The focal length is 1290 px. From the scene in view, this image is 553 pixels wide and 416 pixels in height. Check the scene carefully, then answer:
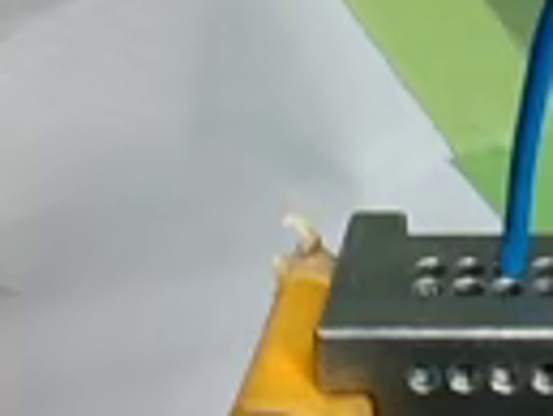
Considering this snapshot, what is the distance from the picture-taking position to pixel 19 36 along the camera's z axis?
0.298 metres

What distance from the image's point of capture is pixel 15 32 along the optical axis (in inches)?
11.73

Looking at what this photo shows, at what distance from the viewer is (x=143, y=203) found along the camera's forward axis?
1.064 ft

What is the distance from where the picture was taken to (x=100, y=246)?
1.137ft

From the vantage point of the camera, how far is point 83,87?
0.991 feet

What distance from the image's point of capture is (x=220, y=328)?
0.352 meters

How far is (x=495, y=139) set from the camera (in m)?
0.262

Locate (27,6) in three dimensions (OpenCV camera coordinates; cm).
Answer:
(-5.2, -4.3, 28.9)

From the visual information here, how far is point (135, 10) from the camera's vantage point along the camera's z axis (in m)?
0.275

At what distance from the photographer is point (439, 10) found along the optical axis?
242 mm
